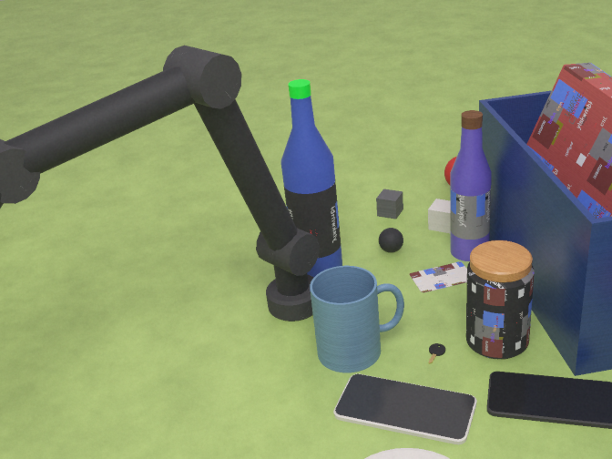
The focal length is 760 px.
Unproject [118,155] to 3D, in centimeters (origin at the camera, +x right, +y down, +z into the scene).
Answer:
(-39.5, -15.7, 162.8)

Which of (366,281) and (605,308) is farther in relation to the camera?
(366,281)

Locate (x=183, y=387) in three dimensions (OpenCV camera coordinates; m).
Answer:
(-0.157, 0.202, 0.982)

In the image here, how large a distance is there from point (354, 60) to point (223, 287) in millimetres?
1039

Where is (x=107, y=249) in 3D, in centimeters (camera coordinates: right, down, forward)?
(-33.5, 3.3, 129.9)

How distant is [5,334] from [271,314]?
386 millimetres

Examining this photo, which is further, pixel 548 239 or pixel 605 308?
pixel 548 239

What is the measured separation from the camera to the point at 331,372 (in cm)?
97.8

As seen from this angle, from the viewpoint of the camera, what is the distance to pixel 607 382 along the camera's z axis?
2.947 ft

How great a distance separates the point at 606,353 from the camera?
0.91 m

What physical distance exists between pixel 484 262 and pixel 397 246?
278mm

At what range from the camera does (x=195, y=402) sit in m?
0.96

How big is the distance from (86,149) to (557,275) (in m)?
0.58

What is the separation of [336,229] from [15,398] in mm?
491

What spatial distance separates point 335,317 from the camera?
92.9cm

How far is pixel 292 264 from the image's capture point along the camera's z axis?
1.02m

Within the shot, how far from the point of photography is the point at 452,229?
1.16m

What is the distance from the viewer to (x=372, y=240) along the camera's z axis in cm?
123.9

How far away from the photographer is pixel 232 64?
84.2 cm

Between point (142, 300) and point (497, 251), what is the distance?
539mm
